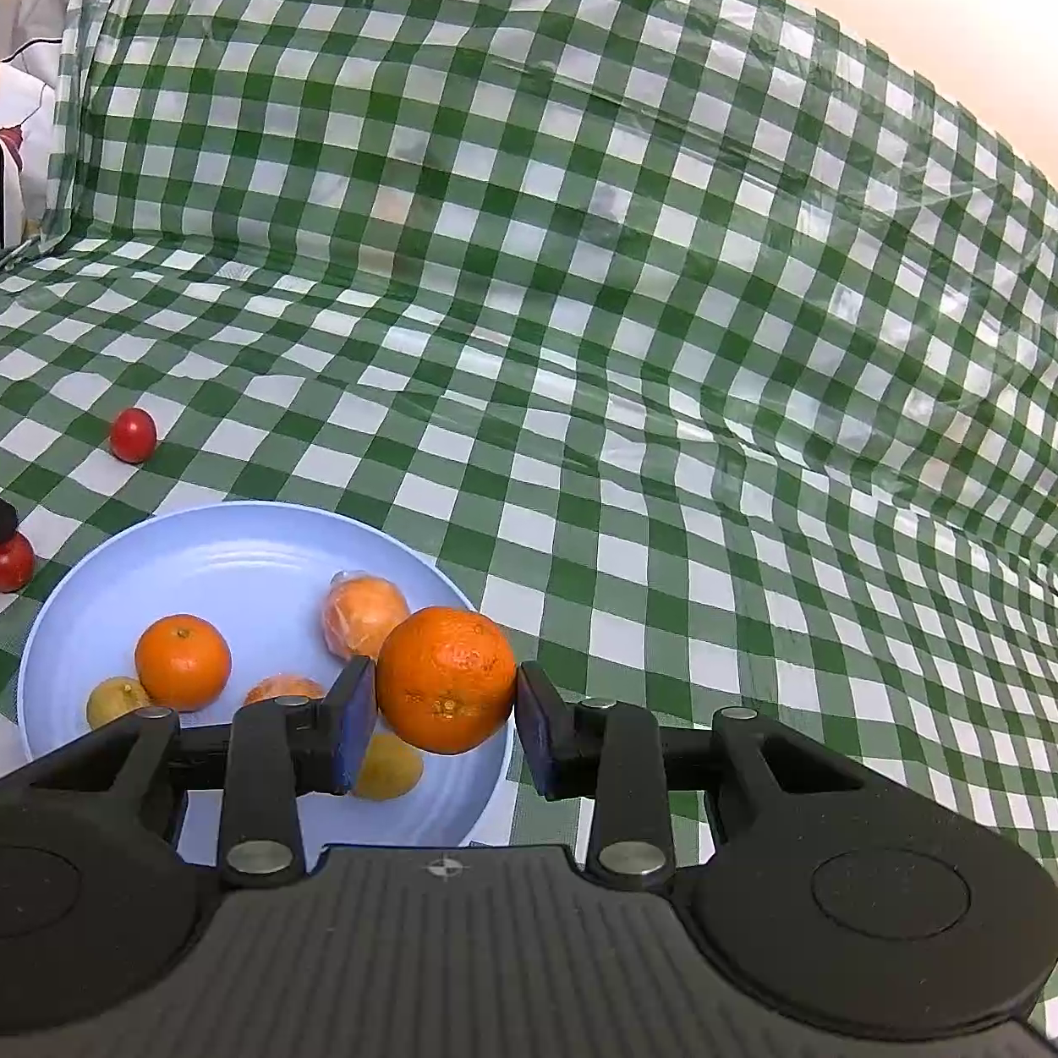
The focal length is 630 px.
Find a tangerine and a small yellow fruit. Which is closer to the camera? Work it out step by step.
Tangerine: at (445, 666), depth ≈ 13.6 cm
Small yellow fruit: at (116, 697), depth ≈ 20.8 cm
Comparison: 13.6 < 20.8
Answer: tangerine
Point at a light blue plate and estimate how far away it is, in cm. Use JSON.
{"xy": [252, 567], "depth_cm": 29.6}
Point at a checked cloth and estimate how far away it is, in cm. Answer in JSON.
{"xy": [610, 284], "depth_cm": 52.5}
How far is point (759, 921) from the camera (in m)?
0.04
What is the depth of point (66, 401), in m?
0.35
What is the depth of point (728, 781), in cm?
7.7
